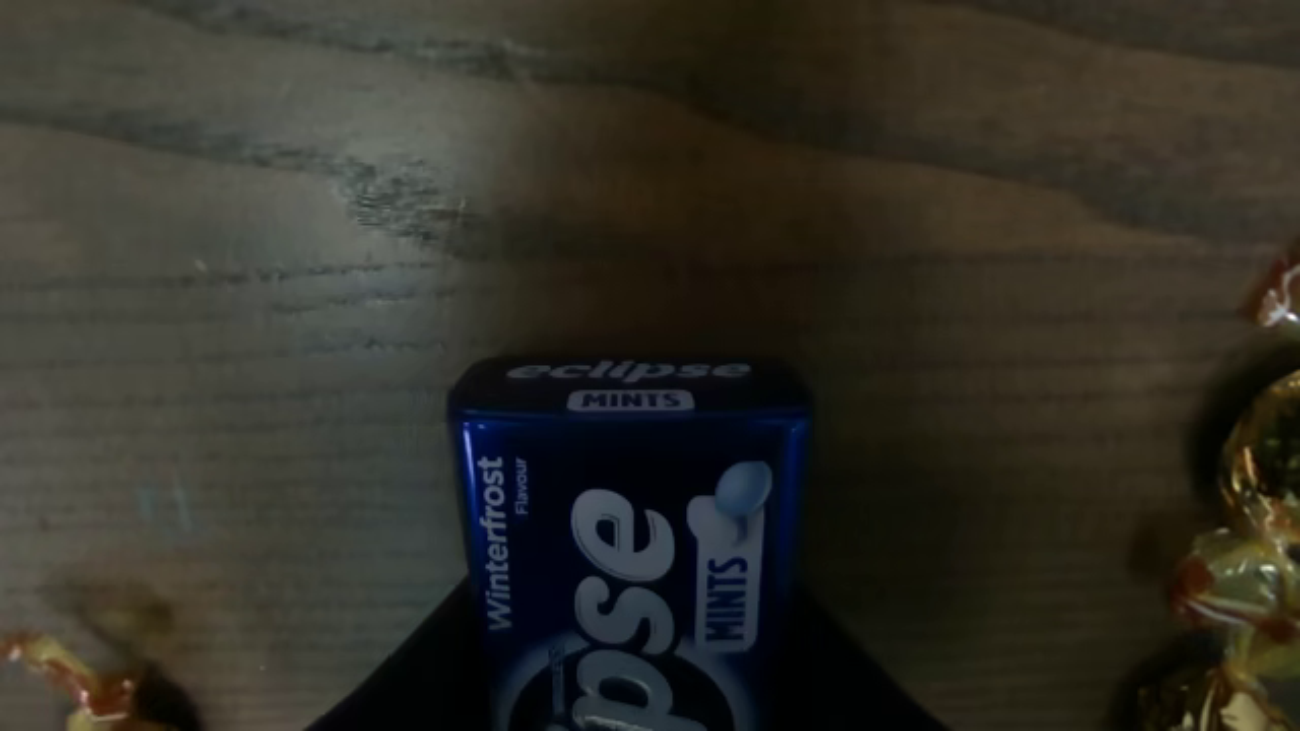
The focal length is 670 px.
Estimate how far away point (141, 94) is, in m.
0.078
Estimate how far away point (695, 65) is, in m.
0.078
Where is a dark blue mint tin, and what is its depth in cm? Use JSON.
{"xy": [630, 455], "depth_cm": 6.4}
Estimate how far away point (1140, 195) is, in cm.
8.3
